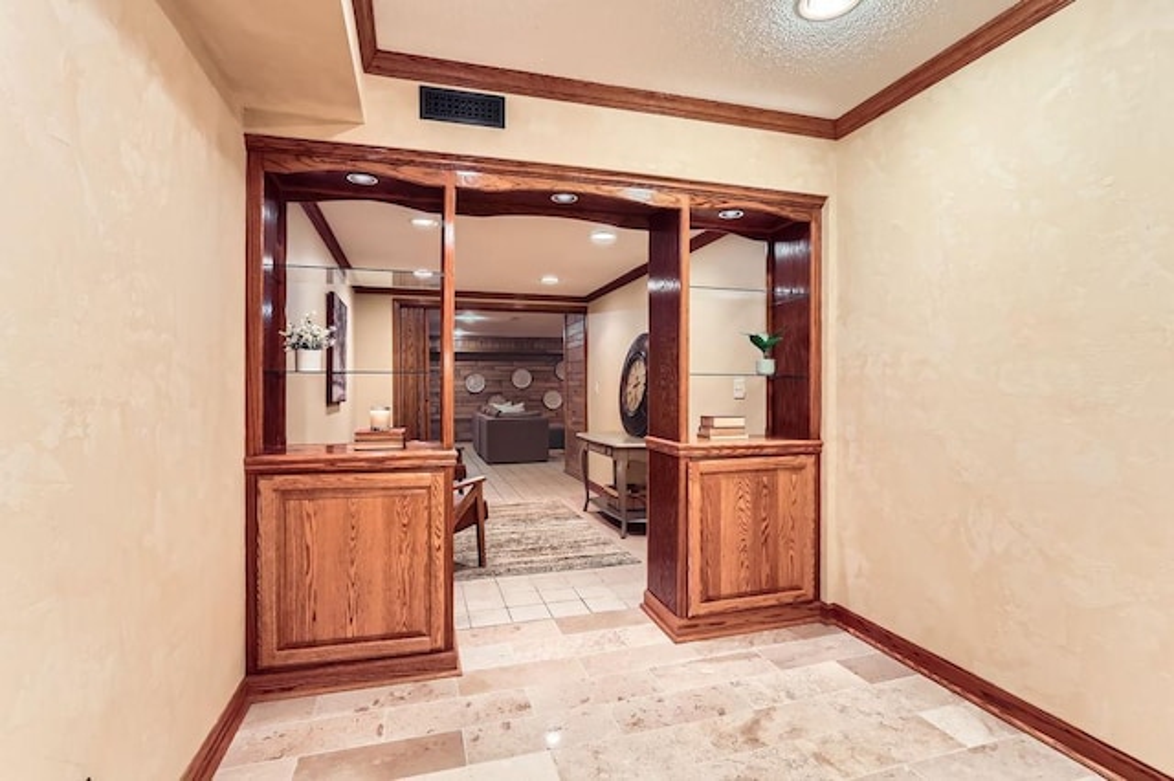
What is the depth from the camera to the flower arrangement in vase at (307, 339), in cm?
251.8
